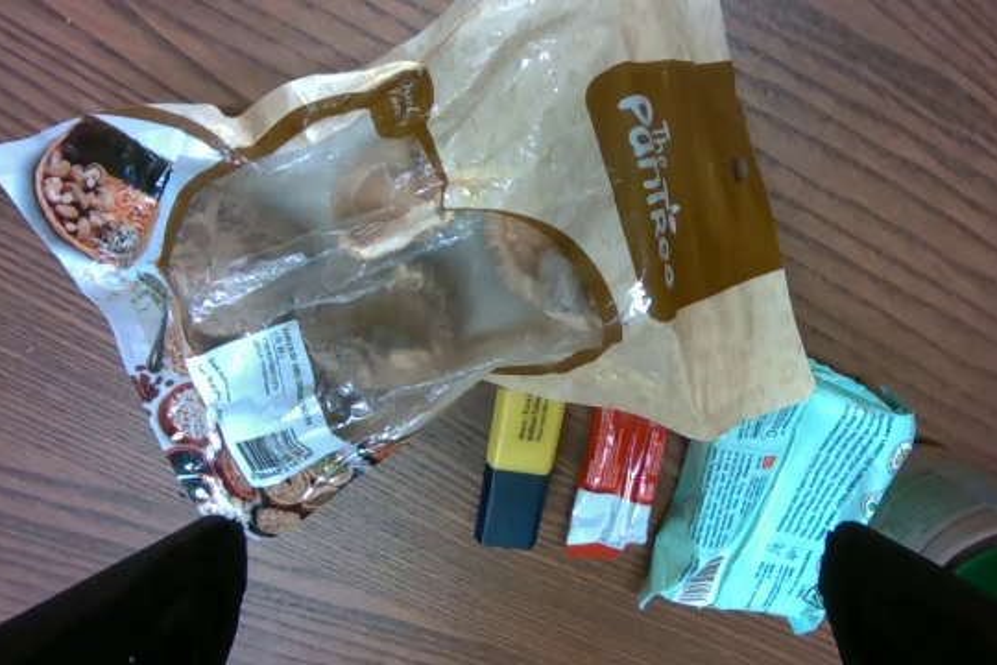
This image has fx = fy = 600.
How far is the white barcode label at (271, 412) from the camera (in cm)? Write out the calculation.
Physical size ≈ 4.5 cm
Opposite edges: (239, 340), (298, 472)
Apparent size = √((298 − 239)² + (472 − 340)²) = 145 px
Depth = focal length × physical size ÷ apparent size = 600 × 4.5 ÷ 145 = 18.6 cm
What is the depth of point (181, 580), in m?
0.079
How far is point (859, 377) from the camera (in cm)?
23.2
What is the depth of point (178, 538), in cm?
8.1
